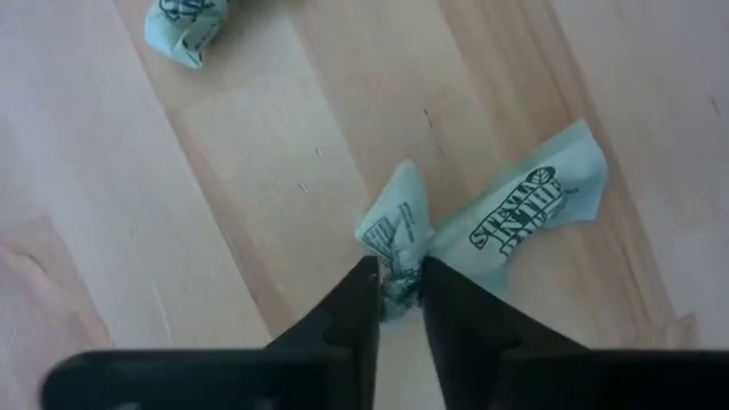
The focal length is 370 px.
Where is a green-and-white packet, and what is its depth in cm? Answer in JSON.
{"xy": [183, 23], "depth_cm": 9.7}
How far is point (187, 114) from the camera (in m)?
0.109
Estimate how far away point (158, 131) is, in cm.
10.9
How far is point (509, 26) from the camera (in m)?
0.115
